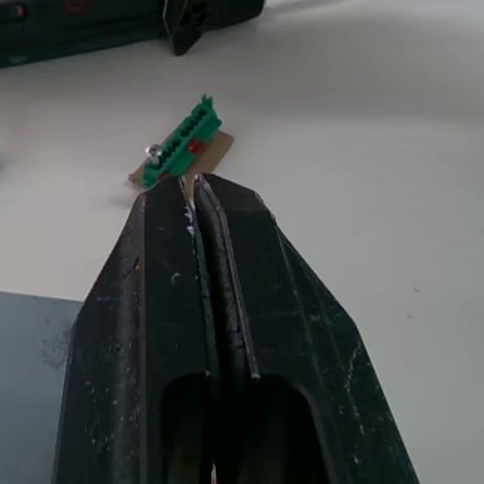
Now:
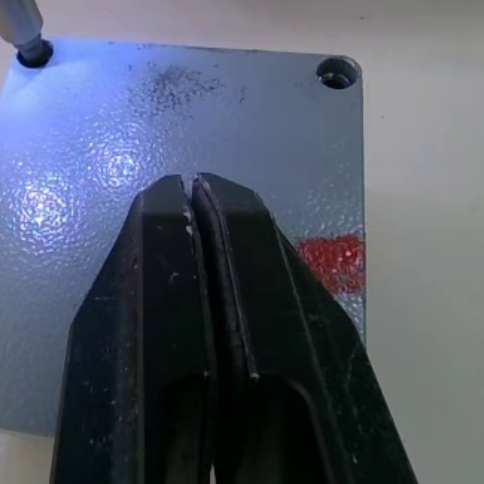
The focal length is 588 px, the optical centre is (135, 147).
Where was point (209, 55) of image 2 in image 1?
hidden
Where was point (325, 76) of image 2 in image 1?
hidden
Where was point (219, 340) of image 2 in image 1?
on the gripper
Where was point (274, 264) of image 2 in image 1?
on the gripper
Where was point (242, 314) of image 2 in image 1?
on the gripper
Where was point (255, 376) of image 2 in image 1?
on the gripper
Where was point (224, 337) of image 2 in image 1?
on the gripper
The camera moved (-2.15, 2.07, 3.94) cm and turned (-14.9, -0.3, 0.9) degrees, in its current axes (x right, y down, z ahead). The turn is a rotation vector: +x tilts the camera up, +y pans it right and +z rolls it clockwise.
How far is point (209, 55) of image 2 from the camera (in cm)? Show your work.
Match in image 1: hidden, so can't triangulate
Depth ≈ 12.5 cm
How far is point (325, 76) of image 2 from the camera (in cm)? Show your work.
Match in image 1: hidden, so can't triangulate
Depth ≈ 12.2 cm
